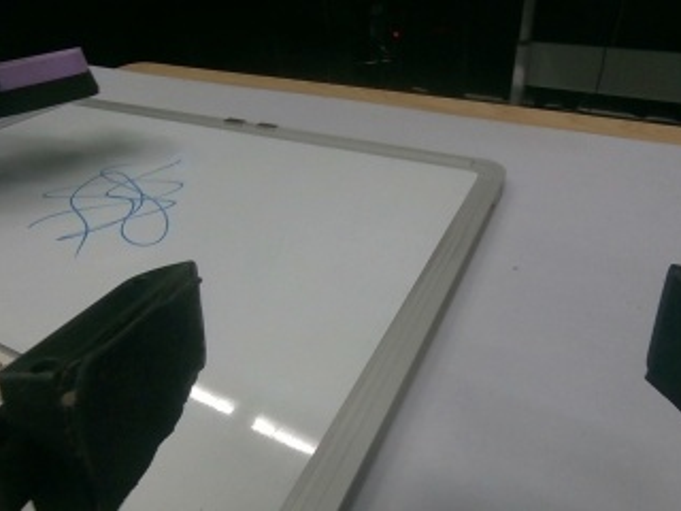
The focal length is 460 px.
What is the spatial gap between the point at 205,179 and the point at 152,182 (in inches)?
1.49

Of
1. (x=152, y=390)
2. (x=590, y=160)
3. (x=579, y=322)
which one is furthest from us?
(x=590, y=160)

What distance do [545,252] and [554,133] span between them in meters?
0.171

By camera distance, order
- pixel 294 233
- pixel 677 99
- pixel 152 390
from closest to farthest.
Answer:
pixel 152 390
pixel 294 233
pixel 677 99

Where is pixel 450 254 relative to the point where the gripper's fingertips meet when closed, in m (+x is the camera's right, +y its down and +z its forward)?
(0.040, -0.007, 0.129)

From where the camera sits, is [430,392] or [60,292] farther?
[60,292]

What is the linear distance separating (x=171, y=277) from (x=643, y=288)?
0.226m

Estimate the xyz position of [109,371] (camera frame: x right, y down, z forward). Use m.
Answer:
(-0.030, 0.015, 0.063)

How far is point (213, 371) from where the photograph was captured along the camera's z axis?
0.196 metres

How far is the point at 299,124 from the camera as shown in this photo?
41.6 cm

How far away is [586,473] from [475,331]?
0.072m

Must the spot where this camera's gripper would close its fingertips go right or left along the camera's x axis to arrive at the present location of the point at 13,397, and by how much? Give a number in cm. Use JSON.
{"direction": "left", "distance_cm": 5.7}

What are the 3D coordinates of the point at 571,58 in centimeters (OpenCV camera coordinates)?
(79.1, -67.6, 151.6)

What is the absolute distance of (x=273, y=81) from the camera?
23.65 inches

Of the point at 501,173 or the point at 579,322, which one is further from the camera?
the point at 501,173

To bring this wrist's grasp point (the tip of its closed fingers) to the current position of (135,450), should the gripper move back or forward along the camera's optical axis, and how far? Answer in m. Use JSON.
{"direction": "back", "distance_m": 0.043}

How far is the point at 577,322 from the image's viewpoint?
0.670 ft

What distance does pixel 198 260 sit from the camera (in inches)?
10.10

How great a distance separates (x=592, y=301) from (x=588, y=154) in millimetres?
169

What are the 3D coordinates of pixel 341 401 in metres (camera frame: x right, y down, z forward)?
(0.001, 0.056, 0.179)

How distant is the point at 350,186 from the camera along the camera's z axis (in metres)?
0.308

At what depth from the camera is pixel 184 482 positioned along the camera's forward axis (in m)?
0.160

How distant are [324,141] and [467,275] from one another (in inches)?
7.04

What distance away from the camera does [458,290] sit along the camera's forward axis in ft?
0.749

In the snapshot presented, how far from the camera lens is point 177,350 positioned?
7.9 centimetres

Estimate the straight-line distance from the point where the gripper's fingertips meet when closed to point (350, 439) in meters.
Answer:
0.078

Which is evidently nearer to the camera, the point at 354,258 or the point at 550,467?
the point at 550,467
